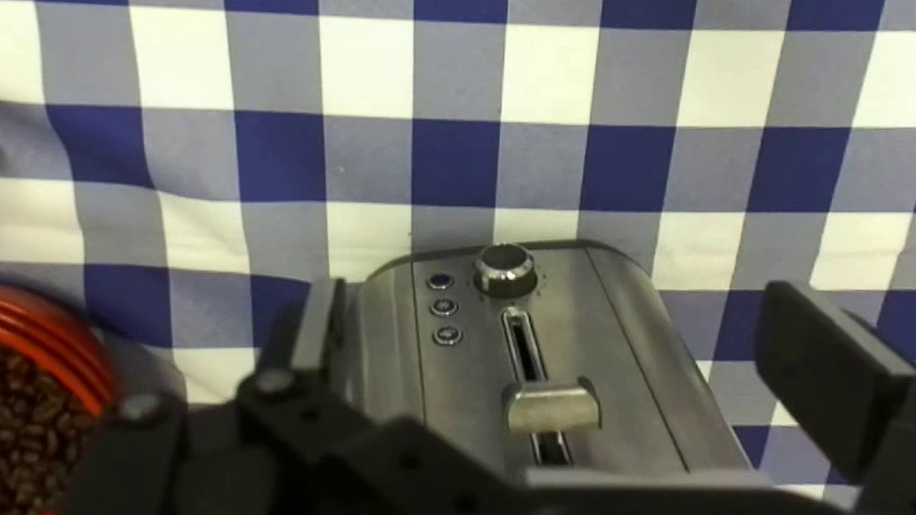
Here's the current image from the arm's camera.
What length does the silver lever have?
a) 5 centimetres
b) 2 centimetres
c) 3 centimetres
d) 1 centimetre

c

